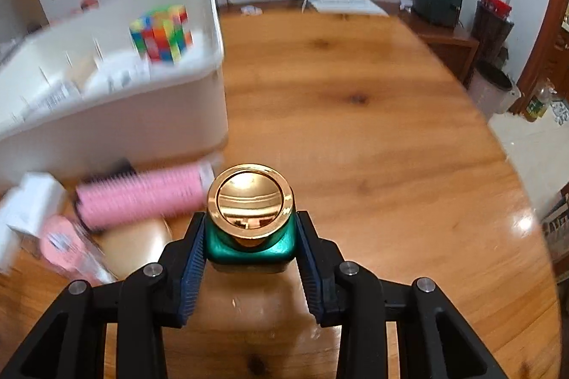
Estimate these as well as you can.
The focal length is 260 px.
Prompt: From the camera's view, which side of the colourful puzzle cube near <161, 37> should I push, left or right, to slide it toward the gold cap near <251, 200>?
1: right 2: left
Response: 2: left

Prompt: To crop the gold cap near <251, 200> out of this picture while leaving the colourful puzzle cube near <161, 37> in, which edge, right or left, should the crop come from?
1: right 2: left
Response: 1: right

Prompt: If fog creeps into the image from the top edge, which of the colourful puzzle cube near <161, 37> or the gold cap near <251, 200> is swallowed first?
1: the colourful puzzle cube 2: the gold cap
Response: 1: the colourful puzzle cube

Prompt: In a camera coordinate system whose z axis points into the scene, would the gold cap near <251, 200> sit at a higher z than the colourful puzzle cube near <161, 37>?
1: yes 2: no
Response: 2: no

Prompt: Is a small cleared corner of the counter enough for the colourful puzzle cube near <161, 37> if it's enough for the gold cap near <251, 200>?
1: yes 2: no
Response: 2: no

